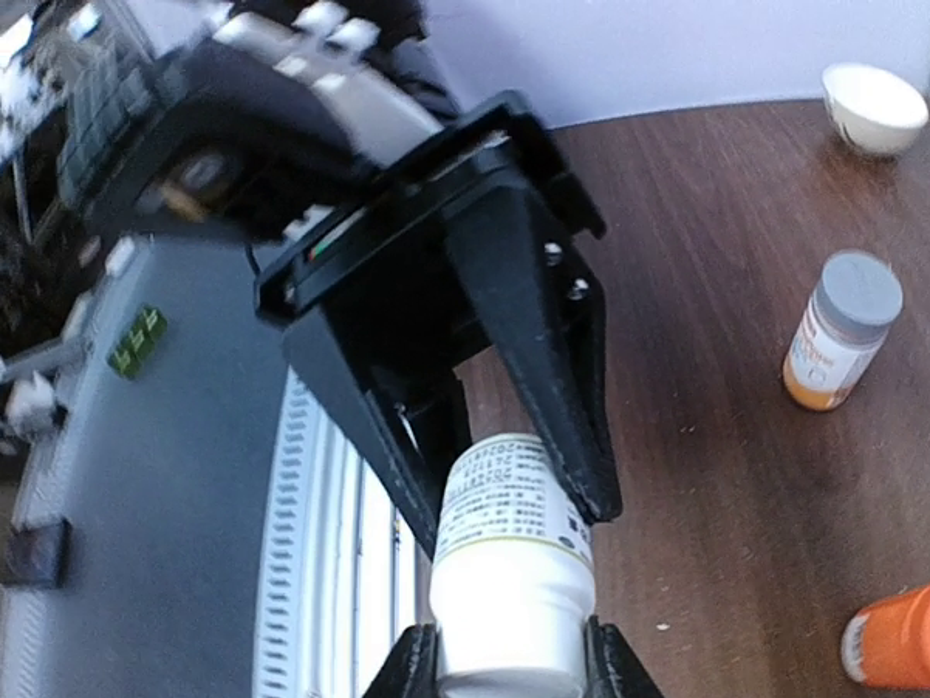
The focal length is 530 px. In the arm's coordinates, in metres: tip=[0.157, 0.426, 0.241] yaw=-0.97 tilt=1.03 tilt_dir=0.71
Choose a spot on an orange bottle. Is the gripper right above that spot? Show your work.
Orange bottle: at (923, 638)
Going straight down, the gripper lands at: (511, 648)
Error right in the image ≈ 0.160 m
Error up in the image ≈ -0.016 m
Image right, in the arm's axes = (cos(yaw), sin(yaw)) = (cos(-0.97), sin(-0.97)) = (0.565, -0.825)
Image up, in the arm's axes = (-sin(yaw), cos(yaw)) = (0.825, 0.565)
Move = error right · image right + error up · image up = 0.160 · (0.565, -0.825) + (-0.016) · (0.825, 0.565) = (0.077, -0.141) m
Goal = tip + move = (0.157, 0.426) + (0.077, -0.141) = (0.234, 0.285) m
Distance to move = √(0.077² + (-0.141)²) = 0.161 m
Lined up (within 0.02 m)? 0.161 ≥ 0.02, so no
